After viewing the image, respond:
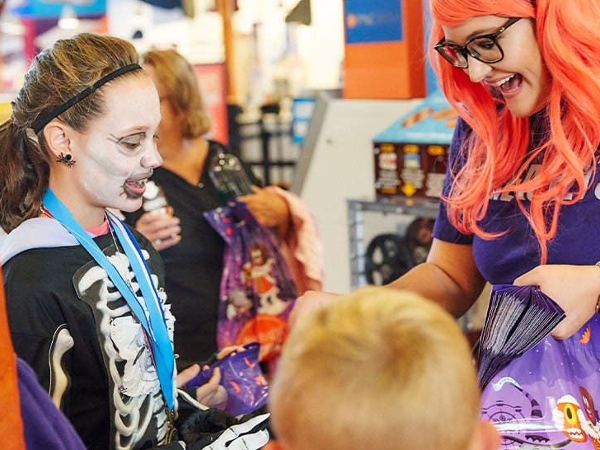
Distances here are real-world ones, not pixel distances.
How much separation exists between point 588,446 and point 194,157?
2128mm

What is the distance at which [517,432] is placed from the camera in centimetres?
142

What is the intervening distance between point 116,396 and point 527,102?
0.84 metres

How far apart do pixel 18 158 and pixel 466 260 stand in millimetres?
860

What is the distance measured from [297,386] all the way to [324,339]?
0.05m

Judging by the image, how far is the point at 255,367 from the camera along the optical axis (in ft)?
6.90

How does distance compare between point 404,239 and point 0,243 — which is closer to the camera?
point 0,243

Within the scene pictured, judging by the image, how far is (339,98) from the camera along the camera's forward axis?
159 inches

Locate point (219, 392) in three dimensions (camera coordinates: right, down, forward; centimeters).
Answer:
(-16, 34, 202)

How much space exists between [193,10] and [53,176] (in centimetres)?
944

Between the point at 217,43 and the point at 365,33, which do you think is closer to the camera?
the point at 365,33

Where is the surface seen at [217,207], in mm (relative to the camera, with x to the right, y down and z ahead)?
(-266, -57, 3228)

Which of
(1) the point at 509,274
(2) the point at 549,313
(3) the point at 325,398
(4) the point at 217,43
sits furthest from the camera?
(4) the point at 217,43

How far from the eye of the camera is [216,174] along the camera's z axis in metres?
3.29

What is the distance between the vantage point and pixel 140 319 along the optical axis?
165 cm

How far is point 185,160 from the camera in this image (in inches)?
130

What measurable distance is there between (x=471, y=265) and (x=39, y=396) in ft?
3.40

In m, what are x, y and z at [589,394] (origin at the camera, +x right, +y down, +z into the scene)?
(0.43, 0.25, 1.49)

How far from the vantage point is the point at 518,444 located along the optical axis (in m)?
1.40

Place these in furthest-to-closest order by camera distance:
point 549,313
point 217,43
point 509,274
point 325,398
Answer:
point 217,43, point 509,274, point 549,313, point 325,398

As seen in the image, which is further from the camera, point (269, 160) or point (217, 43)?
point (217, 43)

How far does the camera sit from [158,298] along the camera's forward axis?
1.78 meters

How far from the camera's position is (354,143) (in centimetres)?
377
